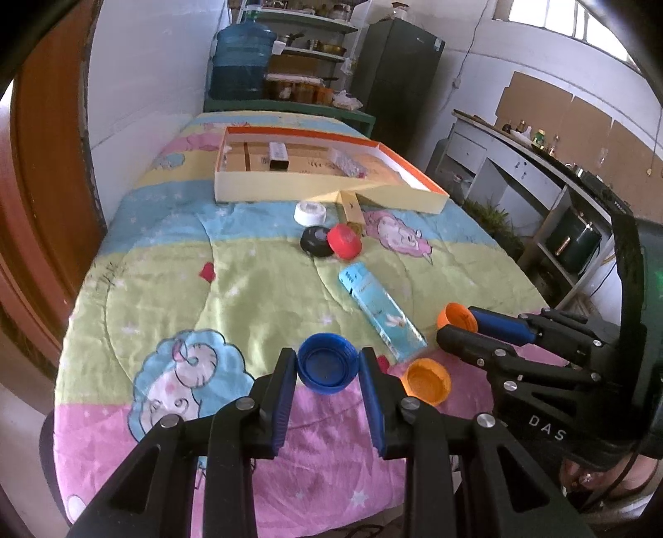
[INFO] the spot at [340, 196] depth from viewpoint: 25.0 centimeters
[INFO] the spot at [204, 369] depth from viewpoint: 11.9 centimeters
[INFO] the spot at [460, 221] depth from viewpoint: 34.2 centimeters
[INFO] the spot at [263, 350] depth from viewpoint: 13.6 centimeters
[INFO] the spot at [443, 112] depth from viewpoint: 173.6 centimeters
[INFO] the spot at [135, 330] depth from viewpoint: 11.9 centimeters
